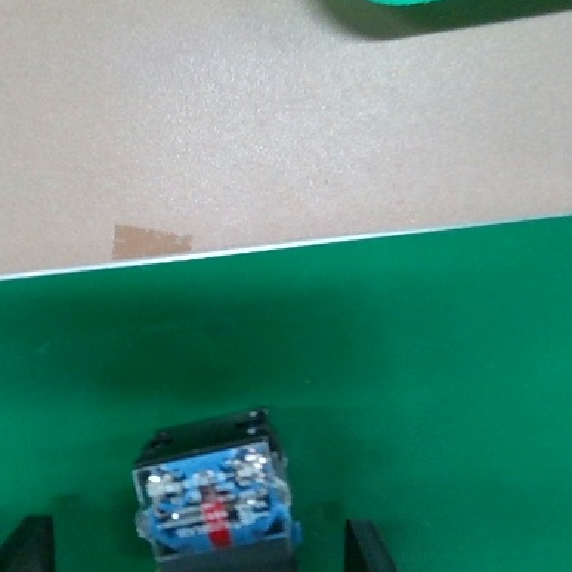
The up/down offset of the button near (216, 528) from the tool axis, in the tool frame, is 1.7 cm up.
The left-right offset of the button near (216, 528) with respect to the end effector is 0.5 cm right.
